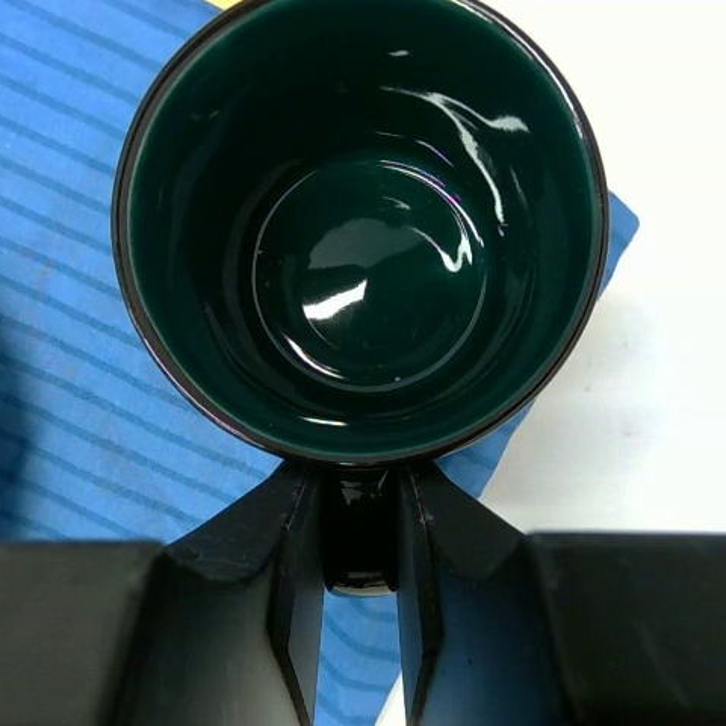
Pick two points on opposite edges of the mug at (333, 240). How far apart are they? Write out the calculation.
True size ≈ 8.6 cm
Opposite edges: (165, 370), (556, 69)
Apparent size = √((556 - 165)² + (370 - 69)²) = 493 px
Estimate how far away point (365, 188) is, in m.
0.144
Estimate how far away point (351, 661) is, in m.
0.192
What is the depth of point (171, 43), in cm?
18.7
